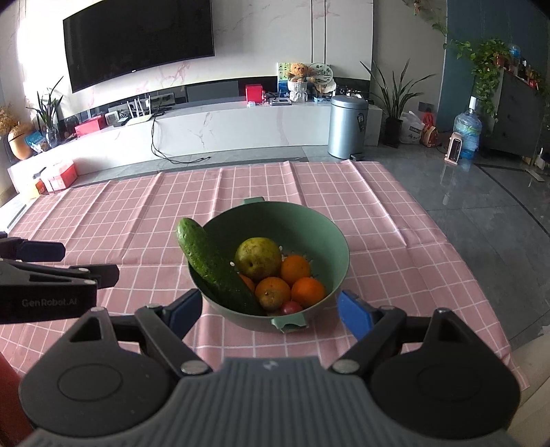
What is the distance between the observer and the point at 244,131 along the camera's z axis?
1.65 m

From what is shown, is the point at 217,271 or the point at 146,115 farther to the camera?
the point at 146,115

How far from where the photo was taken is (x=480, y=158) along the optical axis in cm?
177.5

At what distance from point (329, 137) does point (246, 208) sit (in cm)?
141.9

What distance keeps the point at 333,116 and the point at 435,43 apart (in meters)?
1.36

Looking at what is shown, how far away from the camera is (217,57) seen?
1.49 m

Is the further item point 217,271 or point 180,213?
point 180,213

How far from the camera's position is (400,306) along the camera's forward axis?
0.31m

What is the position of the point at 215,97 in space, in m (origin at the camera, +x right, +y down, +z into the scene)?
(-0.423, -1.015, 1.720)

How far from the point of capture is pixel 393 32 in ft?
4.58

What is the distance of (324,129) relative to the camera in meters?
1.68

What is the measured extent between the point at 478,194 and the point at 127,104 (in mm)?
2609

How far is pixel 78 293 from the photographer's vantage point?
102 mm

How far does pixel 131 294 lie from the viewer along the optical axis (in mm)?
343

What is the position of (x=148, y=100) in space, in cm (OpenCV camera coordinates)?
(-91.6, -97.7, 158.3)

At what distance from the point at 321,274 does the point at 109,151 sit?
6.228ft
